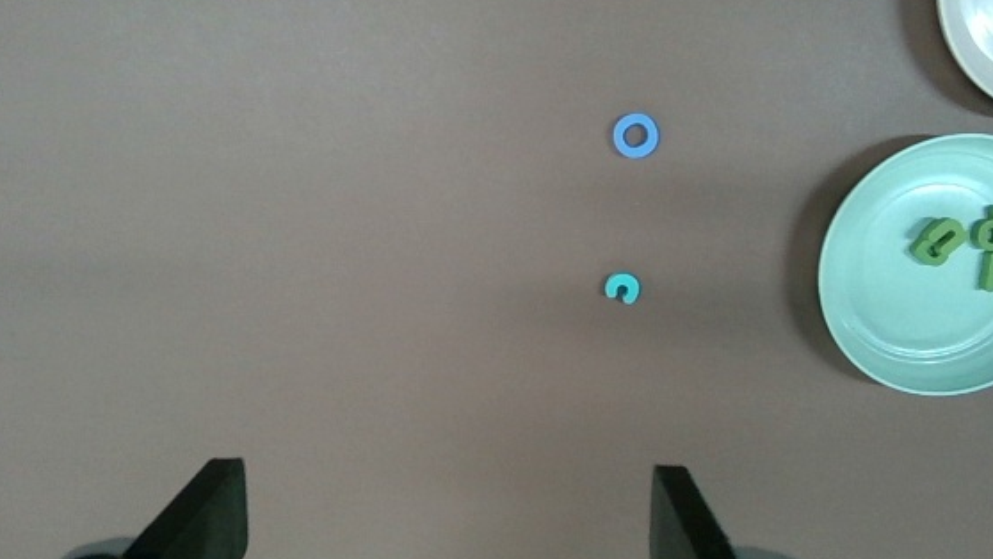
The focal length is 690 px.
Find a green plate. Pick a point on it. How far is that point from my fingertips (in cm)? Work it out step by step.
Where the fingertips would meet: at (449, 498), depth ≈ 16.4 cm
Green plate: at (912, 323), depth ≈ 53.0 cm
Forward = object depth - fingertip depth = 53.0 - 16.4 = 36.6 cm
Right of the fingertips ≈ 33.4 cm
Down from the fingertips ≈ 0.4 cm
Straight-line distance = √(forward² + right² + down²) = √(36.6² + 33.4² + 0.4²) = 49.6 cm
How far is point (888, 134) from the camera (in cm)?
51.0
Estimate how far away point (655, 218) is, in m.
0.524
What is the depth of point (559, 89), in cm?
50.7
